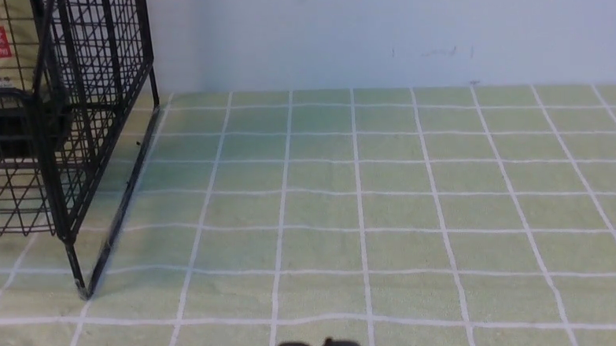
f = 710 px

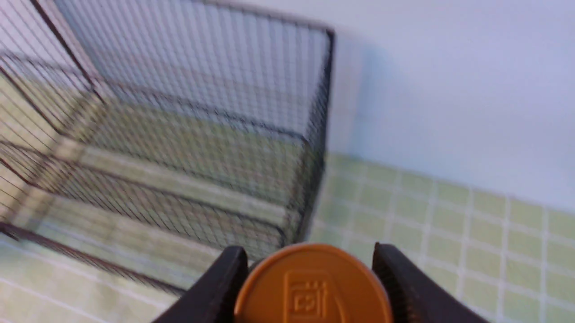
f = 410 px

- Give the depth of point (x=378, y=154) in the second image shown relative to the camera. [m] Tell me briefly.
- Looks like 0.574 m.
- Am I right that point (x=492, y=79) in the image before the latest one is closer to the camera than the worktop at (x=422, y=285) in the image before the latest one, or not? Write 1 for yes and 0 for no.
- 0
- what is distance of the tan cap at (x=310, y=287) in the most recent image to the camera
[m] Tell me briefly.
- Maybe 0.084 m.
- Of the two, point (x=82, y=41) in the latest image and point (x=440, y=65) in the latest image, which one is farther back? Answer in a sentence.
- Point (x=82, y=41) in the latest image, it's more distant.
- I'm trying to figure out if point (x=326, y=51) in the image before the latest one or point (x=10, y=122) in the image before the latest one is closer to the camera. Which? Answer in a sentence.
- Pretty sure it's point (x=10, y=122) in the image before the latest one.
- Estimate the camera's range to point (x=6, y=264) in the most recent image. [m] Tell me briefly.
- Somewhere near 0.541 m.
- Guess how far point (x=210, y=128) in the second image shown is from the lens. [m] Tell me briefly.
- 0.618 m.
